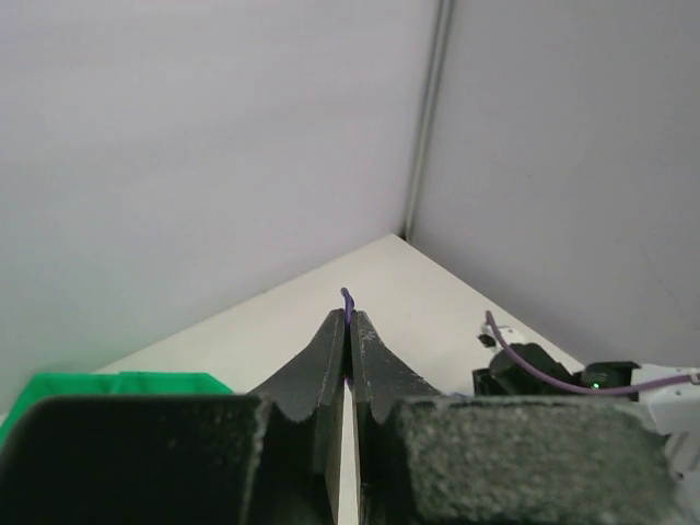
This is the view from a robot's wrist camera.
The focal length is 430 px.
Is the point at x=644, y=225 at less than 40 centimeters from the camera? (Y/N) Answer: N
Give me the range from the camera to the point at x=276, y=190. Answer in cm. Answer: 83.0 centimeters
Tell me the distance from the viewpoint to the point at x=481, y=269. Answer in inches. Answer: 41.1 inches
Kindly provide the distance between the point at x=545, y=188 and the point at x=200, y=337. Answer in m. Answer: 0.743 meters
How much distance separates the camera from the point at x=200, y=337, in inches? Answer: 33.6 inches
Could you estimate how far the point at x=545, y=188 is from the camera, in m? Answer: 0.843 meters
